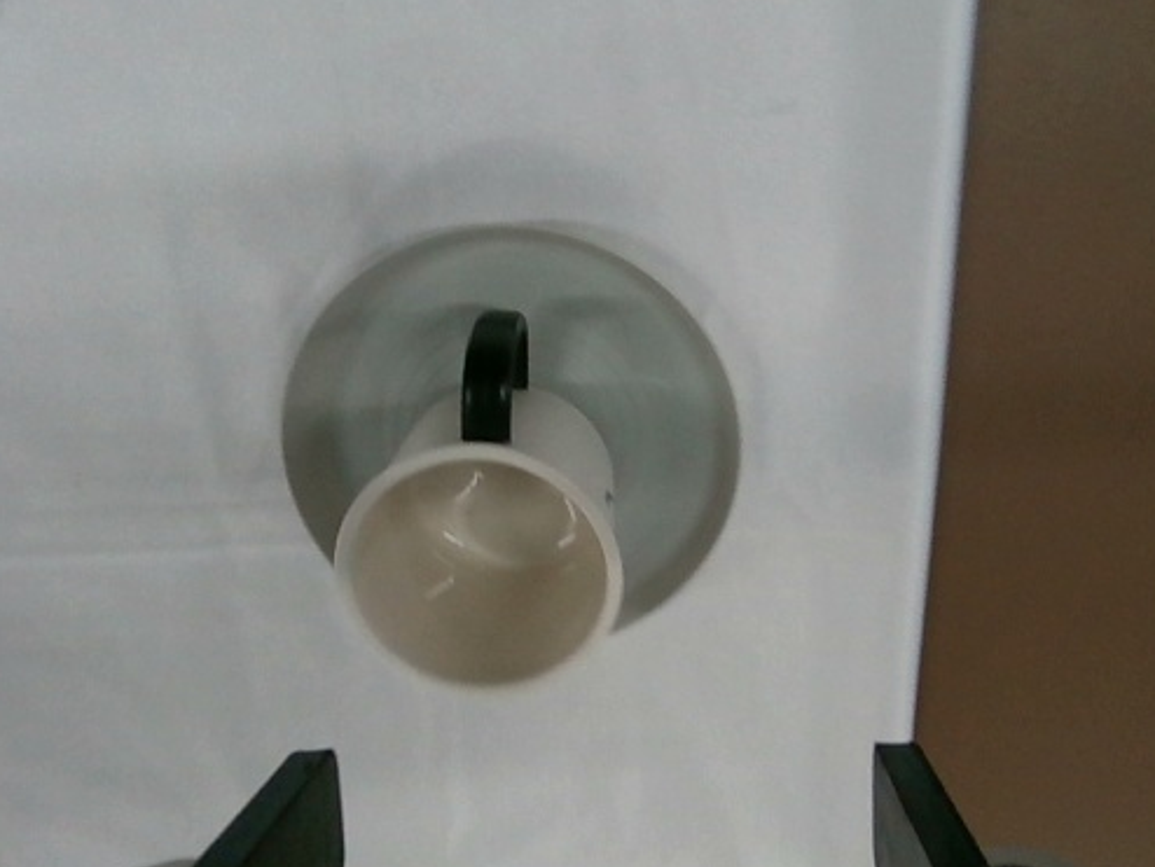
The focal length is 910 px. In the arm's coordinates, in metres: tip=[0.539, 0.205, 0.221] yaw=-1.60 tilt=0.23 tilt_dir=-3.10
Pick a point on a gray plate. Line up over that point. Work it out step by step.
Gray plate: pixel (618, 347)
Spot straight below the gripper: (626, 403)
Error right in the picture ≈ -0.003 m
Error up in the picture ≈ 0.023 m
Picture right, in the arm's axes = (cos(yaw), sin(yaw)) = (cos(-1.60), sin(-1.60)) = (-0.029, -1.000)
Picture up, in the arm's axes = (-sin(yaw), cos(yaw)) = (1.000, -0.029)
Move = error right × picture right + error up × picture up = -0.003 × (-0.029, -1.000) + 0.023 × (1.000, -0.029) = (0.023, 0.002) m
Goal = tip + move = (0.539, 0.205) + (0.023, 0.002) = (0.562, 0.207) m
Length of the move = √(0.023² + 0.002²) = 0.023 m
Already lined up (within 0.02 m)? 0.023 ≥ 0.02, so no
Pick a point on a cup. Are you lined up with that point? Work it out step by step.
Cup: pixel (478, 552)
Spot straight below the gripper: (626, 403)
Error right in the picture ≈ -0.065 m
Error up in the picture ≈ -0.068 m
Picture right, in the arm's axes = (cos(yaw), sin(yaw)) = (cos(-1.60), sin(-1.60)) = (-0.029, -1.000)
Picture up, in the arm's axes = (-sin(yaw), cos(yaw)) = (1.000, -0.029)
Move = error right × picture right + error up × picture up = -0.065 × (-0.029, -1.000) + (-0.068) × (1.000, -0.029) = (-0.066, 0.067) m
Goal = tip + move = (0.539, 0.205) + (-0.066, 0.067) = (0.473, 0.272) m
Length of the move = √((-0.066)² + 0.067²) = 0.094 m
Lined up (within 0.02 m)? 0.094 ≥ 0.02, so no
